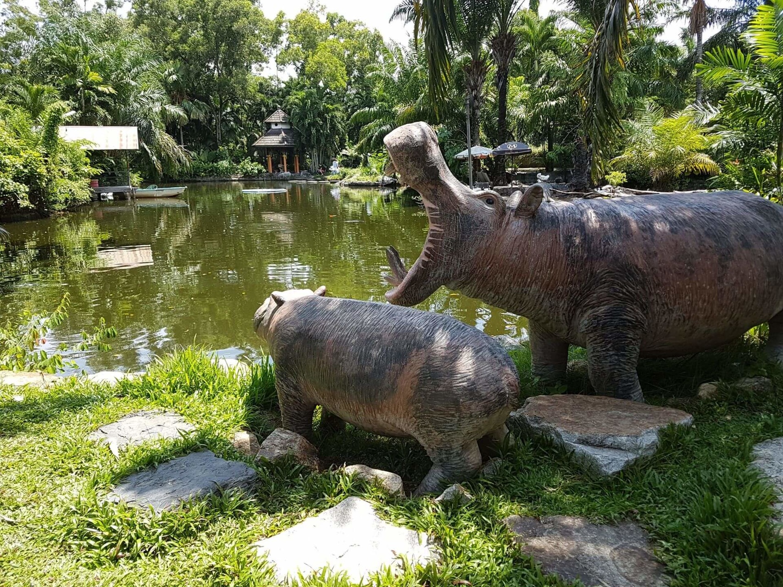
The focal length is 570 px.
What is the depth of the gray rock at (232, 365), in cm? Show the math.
Endpoints: (217, 361), (248, 370)
Real size: about 29.7 cm
Size in pixels = sqrt((248 - 217)^2 + (370 - 361)^2) = 32 px
Distance from the camera = focal length * real size / size in pixels = 570 * 29.7 / 32 = 529.0 cm
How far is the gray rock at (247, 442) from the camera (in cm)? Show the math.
Endpoints: (232, 443), (259, 443)
Real size: about 17.4 cm
Size in pixels = 259 - 232 = 27 px
Distance from the camera = focal length * real size / size in pixels = 570 * 17.4 / 27 = 367.3 cm
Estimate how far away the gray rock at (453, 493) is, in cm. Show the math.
Endpoints: (435, 498), (471, 499)
Real size: about 17.5 cm
Size in pixels = sqrt((471 - 435)^2 + (499 - 498)^2) = 36 px
Distance from the camera = focal length * real size / size in pixels = 570 * 17.5 / 36 = 277.1 cm
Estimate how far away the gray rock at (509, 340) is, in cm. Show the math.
Endpoints: (496, 340), (527, 333)
Real size: about 35.1 cm
Size in pixels = sqrt((527 - 496)^2 + (340 - 333)^2) = 32 px
Distance from the camera = focal length * real size / size in pixels = 570 * 35.1 / 32 = 625.2 cm
